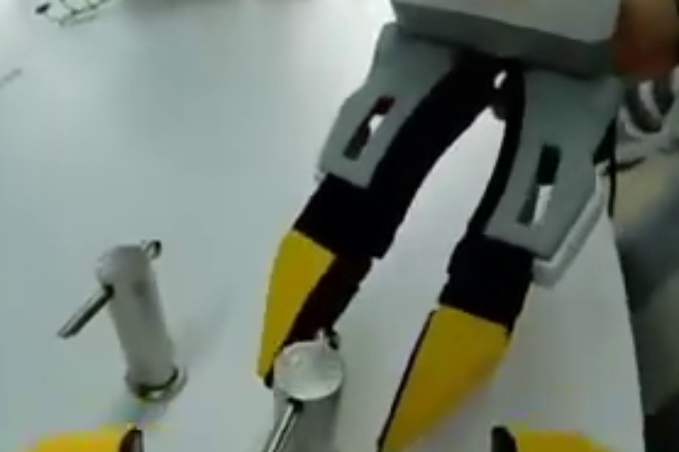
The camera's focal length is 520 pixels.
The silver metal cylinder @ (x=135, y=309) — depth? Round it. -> approx. 0.17 metres
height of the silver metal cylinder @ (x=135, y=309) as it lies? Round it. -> approx. 0.07 metres
